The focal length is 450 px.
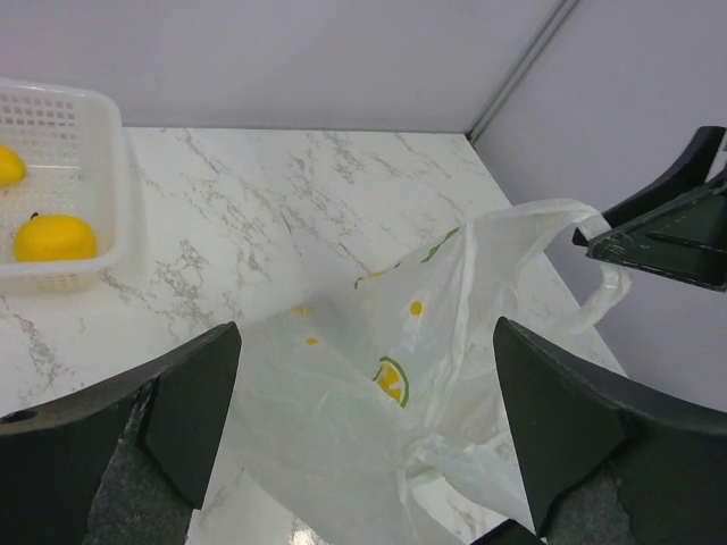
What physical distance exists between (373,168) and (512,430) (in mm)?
751

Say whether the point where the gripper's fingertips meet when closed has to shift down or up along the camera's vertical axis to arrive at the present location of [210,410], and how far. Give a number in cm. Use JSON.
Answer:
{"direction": "down", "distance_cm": 1.9}

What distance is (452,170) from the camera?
938 millimetres

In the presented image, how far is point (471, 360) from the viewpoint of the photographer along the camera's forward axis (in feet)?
1.152

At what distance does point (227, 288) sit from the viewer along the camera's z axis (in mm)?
587

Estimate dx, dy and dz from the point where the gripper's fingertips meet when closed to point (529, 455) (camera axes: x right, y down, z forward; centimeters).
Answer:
(4.4, 3.0, -3.2)

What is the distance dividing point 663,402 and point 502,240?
26.3cm

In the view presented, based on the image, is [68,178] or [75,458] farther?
[68,178]

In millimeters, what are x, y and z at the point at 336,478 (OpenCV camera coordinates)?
(-24, 146, 317)

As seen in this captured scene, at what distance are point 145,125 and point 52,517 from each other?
2.458ft

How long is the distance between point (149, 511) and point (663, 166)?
900 millimetres

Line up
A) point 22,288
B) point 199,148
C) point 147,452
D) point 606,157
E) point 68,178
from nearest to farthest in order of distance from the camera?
1. point 147,452
2. point 22,288
3. point 68,178
4. point 199,148
5. point 606,157

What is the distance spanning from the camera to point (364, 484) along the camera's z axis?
305 mm

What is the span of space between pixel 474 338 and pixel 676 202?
0.539 feet

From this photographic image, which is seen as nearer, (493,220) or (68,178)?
(493,220)

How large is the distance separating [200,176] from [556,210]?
538 mm

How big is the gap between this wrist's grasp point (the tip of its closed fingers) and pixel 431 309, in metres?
0.227

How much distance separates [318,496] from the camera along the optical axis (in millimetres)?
317

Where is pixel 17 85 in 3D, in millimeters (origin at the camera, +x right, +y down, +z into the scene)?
(-405, -217, 507)

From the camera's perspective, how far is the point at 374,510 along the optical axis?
0.292 m

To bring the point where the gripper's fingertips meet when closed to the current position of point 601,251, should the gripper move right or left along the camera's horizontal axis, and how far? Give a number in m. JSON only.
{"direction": "right", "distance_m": 0.156}

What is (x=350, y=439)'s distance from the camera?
1.075ft

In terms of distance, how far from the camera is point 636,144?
0.790 m

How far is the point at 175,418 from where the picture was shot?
100 mm

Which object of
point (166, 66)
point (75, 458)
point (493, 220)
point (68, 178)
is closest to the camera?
point (75, 458)

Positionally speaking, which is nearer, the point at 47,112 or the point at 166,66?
the point at 47,112

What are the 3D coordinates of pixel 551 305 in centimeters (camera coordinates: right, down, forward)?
(33.7, 5.9, 82.4)
